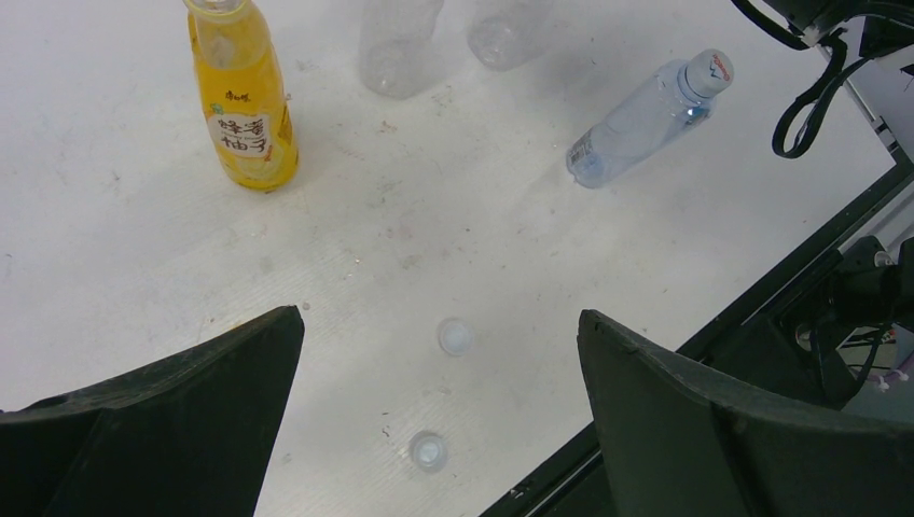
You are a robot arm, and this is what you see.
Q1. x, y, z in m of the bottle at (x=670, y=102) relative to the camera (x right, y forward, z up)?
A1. [0.166, 0.356, 0.124]

